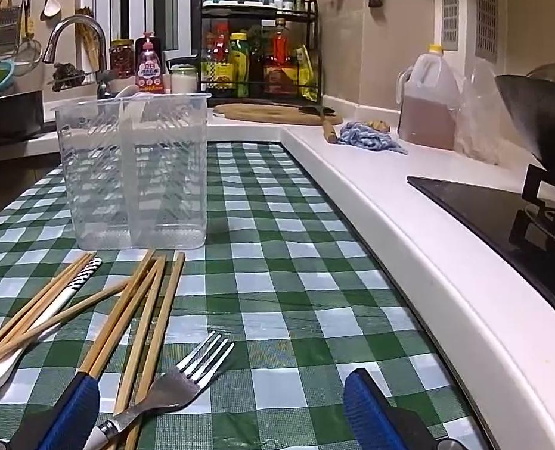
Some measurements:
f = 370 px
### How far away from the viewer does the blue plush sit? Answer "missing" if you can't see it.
missing

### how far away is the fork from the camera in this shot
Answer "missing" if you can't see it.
approximately 19.1 centimeters

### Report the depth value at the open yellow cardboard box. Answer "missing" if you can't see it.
missing

